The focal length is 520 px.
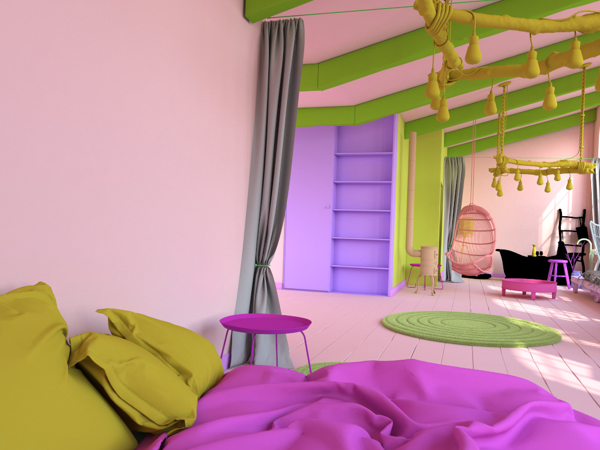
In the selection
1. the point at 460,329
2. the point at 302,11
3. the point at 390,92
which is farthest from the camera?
the point at 390,92

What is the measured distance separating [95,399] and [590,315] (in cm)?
721

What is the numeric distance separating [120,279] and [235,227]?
4.60ft

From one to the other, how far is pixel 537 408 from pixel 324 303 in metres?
5.52

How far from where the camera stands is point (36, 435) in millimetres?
1371

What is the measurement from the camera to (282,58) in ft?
13.6

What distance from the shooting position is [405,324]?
223 inches

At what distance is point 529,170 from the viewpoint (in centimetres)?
928

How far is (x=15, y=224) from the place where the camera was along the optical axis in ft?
6.65

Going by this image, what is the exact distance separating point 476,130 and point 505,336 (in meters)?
6.90

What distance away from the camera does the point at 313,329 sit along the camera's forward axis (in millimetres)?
5514

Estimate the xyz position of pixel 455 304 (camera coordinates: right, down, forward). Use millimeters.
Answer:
(2340, 1104, 7817)

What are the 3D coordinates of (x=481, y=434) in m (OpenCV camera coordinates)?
(0.55, 0.62, 1.57)

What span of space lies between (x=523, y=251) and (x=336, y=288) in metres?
6.28

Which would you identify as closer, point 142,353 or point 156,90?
point 142,353

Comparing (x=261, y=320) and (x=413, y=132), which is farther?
(x=413, y=132)

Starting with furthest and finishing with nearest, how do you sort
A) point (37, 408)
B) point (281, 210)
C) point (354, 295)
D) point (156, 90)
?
point (354, 295), point (281, 210), point (156, 90), point (37, 408)

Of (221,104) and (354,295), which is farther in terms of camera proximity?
(354,295)

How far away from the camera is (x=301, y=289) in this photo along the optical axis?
8851 millimetres

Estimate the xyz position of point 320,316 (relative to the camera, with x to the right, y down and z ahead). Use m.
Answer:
(0.25, 1.04, 6.32)

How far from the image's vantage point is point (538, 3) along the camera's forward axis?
5172 millimetres

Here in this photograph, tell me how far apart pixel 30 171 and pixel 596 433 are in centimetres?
242

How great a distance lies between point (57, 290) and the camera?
7.37 ft
